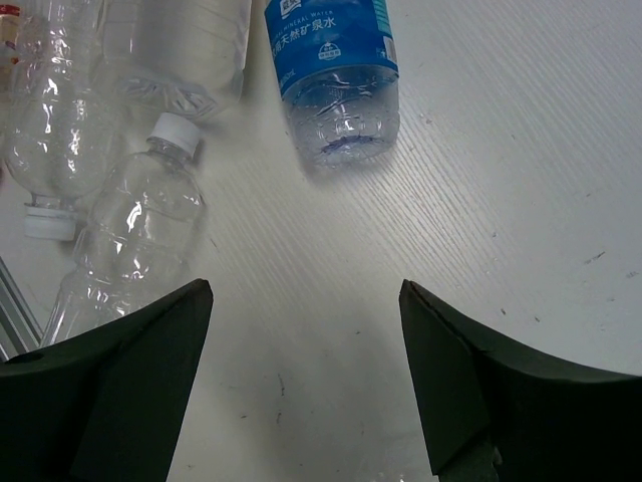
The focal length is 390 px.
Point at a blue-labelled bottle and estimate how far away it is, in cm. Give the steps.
Location: (336, 70)
Opposite edges: (280, 92), (397, 69)
Size in pixels = √((397 − 280)² + (92 − 69)²) = 119 px
True size ≈ 7.5 cm
Distance = focal length × true size / size in pixels = 390 × 7.5 / 119 = 24.6 cm
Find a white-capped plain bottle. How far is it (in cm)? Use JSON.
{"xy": [135, 242], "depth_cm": 26.9}
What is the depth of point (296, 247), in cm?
28.3
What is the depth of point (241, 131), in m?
0.29
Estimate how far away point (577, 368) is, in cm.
7.4
